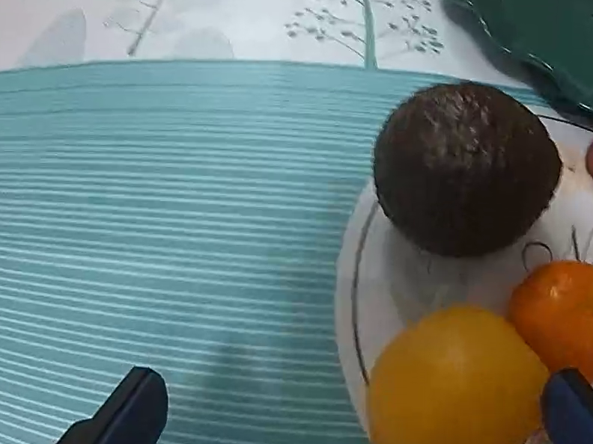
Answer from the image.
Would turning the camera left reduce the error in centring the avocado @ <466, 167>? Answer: no
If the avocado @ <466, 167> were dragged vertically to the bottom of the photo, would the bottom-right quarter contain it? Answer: yes
